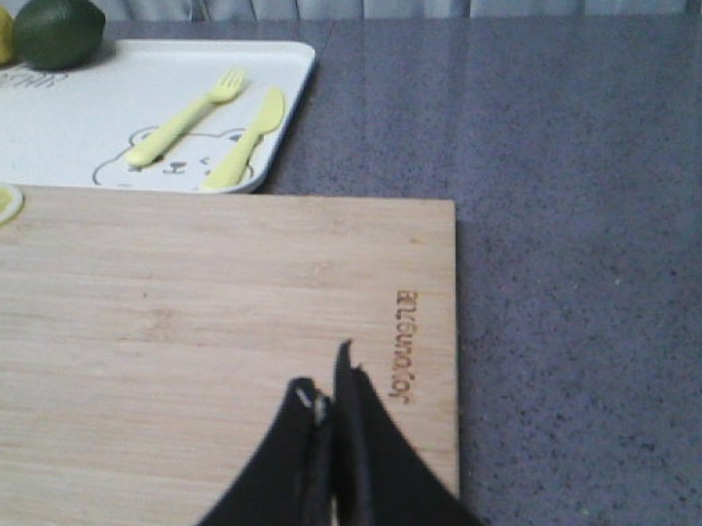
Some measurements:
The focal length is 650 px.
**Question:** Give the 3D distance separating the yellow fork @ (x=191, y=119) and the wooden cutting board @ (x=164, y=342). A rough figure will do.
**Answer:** Close to 10 in.

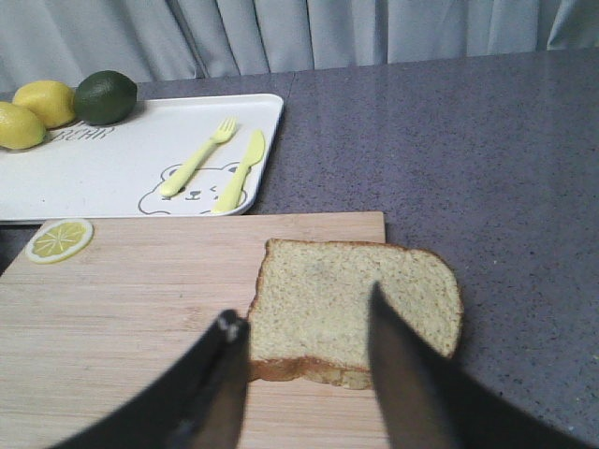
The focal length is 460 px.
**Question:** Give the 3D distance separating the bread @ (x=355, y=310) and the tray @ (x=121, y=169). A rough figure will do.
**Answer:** Close to 14 in.

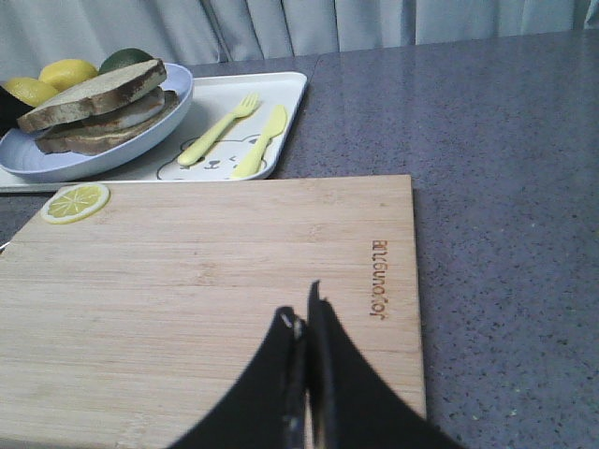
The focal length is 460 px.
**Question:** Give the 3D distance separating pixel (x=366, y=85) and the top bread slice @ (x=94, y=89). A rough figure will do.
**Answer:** Close to 12 in.

